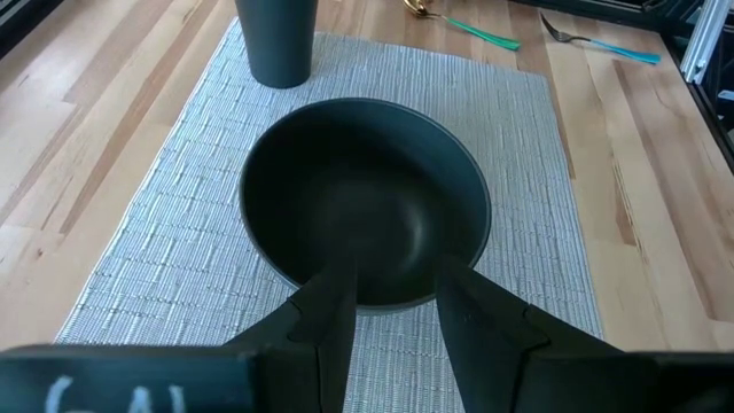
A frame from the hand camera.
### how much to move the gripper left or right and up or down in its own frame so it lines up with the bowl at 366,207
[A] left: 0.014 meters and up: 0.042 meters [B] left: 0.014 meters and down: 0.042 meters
[B] left: 0.014 meters and down: 0.042 meters

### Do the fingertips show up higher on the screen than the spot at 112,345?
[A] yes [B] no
[A] yes

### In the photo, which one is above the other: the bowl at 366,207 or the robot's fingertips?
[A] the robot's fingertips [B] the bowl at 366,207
[B] the bowl at 366,207

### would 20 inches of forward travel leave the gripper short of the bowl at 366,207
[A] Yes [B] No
[B] No

